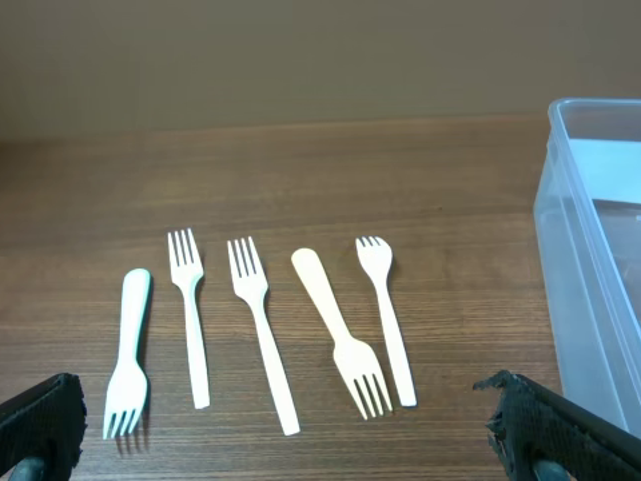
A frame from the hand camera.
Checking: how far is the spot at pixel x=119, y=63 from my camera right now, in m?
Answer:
0.557 m
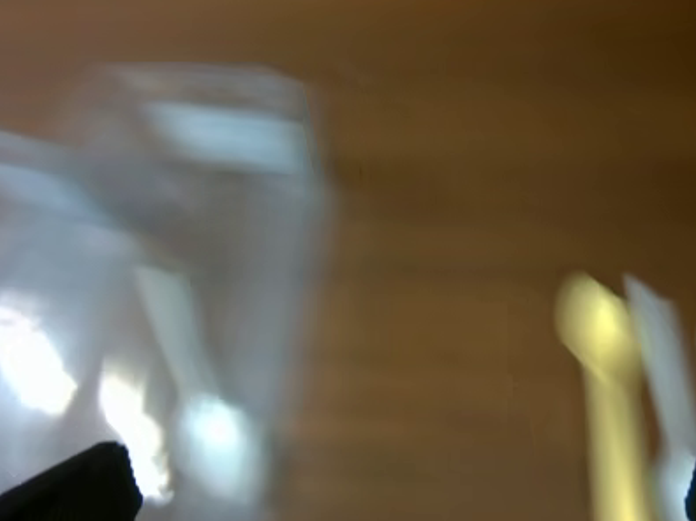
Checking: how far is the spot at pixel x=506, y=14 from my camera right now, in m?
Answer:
0.445 m
